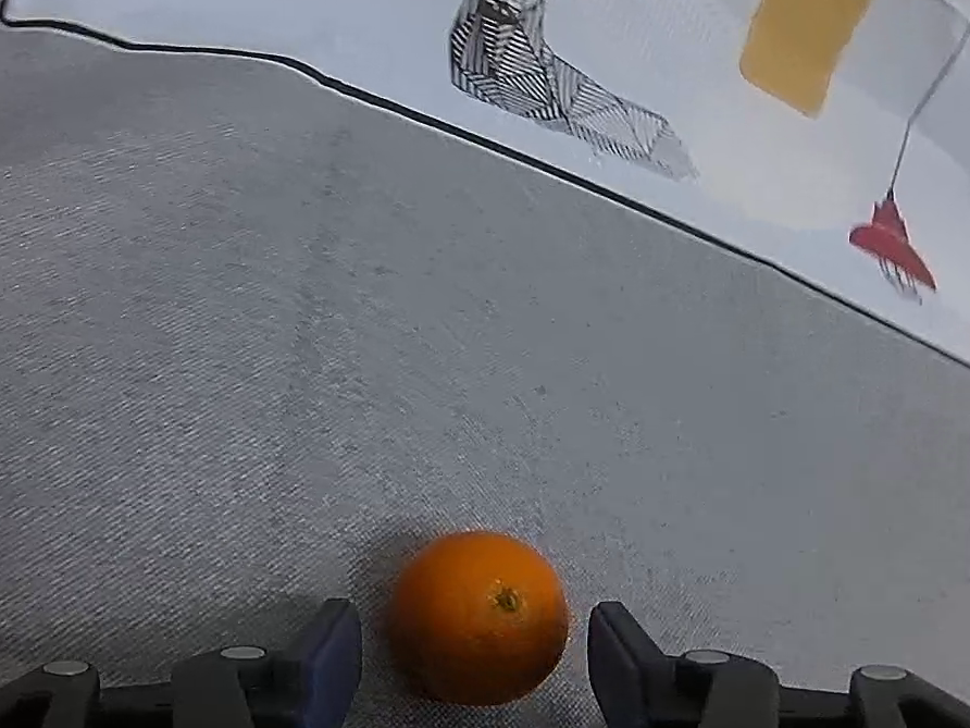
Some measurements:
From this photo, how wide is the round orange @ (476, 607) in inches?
1.5
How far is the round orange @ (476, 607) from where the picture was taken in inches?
6.3
